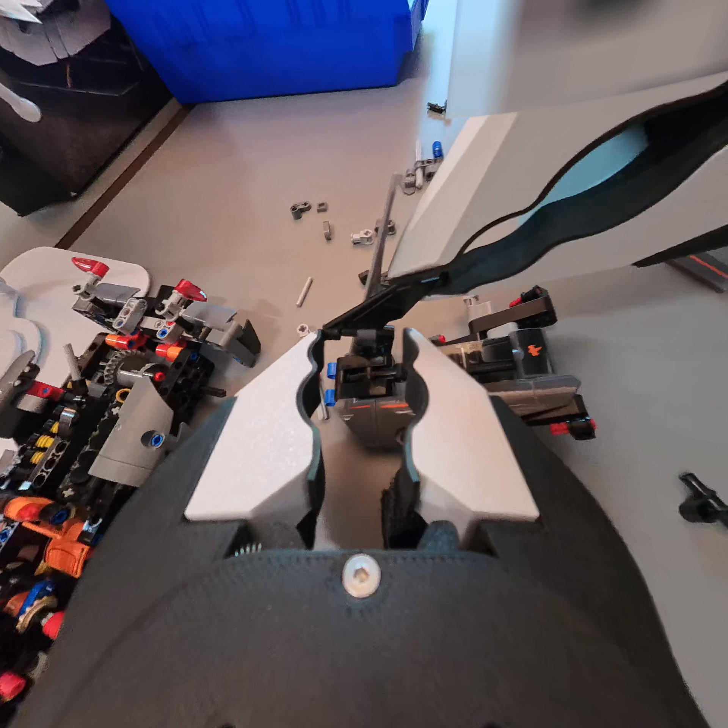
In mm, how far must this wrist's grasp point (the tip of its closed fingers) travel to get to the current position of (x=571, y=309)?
124

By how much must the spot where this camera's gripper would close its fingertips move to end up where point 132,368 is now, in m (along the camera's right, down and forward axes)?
(-0.142, 0.018, 0.036)

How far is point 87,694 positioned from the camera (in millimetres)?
38

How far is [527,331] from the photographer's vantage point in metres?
0.138

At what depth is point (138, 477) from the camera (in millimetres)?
133

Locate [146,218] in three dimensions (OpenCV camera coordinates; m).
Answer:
(-0.202, -0.134, 0.283)

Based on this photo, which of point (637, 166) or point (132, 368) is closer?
point (637, 166)

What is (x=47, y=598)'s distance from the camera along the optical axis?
13.3 cm

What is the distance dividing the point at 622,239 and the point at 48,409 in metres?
0.268

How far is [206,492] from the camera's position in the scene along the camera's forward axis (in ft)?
0.216

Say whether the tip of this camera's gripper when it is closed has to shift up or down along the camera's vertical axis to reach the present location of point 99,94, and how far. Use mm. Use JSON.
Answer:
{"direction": "up", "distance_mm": 263}

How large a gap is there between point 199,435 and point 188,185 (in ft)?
1.025

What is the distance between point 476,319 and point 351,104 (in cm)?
28.9

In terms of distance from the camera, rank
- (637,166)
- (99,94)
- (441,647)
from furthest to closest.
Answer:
(99,94), (637,166), (441,647)

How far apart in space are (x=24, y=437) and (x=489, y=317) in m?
0.267

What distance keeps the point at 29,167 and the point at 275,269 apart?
275 mm

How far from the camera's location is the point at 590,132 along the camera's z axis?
0.201 feet

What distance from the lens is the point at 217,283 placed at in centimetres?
23.3

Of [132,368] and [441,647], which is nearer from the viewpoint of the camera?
[441,647]

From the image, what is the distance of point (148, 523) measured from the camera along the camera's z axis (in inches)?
2.37

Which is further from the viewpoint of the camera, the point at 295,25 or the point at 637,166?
the point at 295,25

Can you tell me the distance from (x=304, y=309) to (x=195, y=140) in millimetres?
275

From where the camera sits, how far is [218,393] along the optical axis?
17.2 centimetres

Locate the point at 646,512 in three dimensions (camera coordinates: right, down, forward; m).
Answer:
(0.122, 0.064, 0.132)

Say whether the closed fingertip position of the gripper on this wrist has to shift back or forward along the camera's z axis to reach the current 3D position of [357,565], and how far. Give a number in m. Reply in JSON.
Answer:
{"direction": "back", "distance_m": 0.100}

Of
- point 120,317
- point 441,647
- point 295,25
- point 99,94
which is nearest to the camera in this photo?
point 441,647

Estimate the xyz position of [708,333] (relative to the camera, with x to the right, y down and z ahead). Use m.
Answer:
(0.179, -0.016, 0.159)
